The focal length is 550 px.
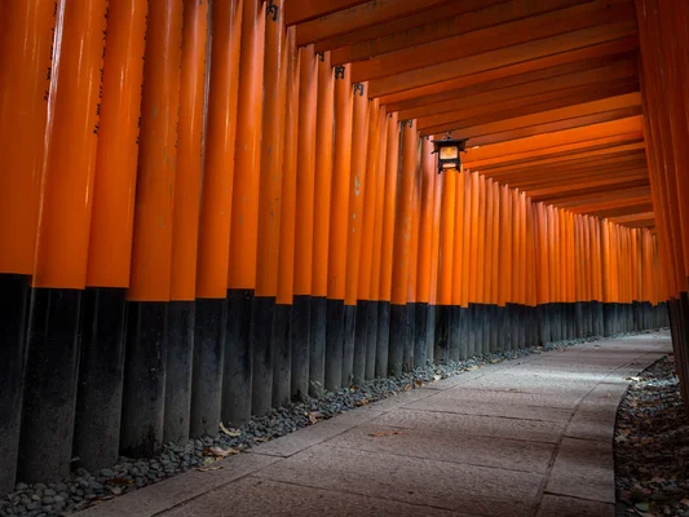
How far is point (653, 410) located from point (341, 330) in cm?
333

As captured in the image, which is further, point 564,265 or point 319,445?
point 564,265

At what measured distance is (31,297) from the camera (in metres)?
3.04

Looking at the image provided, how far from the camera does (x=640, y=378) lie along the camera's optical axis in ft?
25.9

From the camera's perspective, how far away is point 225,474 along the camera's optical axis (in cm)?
334

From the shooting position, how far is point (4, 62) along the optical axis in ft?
9.29

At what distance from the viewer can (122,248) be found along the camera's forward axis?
134 inches

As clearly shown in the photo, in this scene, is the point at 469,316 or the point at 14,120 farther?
the point at 469,316

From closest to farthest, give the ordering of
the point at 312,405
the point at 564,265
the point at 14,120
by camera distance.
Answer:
the point at 14,120
the point at 312,405
the point at 564,265

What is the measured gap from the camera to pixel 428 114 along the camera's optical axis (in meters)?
7.81

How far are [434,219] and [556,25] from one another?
145 inches

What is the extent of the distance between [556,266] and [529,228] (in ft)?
5.96

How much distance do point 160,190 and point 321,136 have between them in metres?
2.56

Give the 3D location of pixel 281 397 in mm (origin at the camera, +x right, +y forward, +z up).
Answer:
(-581, 5086, -1277)

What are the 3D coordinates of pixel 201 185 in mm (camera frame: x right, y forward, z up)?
(-1092, 4231, 556)

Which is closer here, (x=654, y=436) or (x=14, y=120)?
(x=14, y=120)

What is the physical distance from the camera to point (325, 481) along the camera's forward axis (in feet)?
10.5

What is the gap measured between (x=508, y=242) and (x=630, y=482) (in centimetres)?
878

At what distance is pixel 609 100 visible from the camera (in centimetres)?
765

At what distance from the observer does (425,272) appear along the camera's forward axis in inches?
329

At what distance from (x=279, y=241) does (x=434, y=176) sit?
4385mm

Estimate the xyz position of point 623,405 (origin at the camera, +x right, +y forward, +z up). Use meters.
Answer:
(3.03, 5.92, -1.59)

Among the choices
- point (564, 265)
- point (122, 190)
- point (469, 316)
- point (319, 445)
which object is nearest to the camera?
point (122, 190)
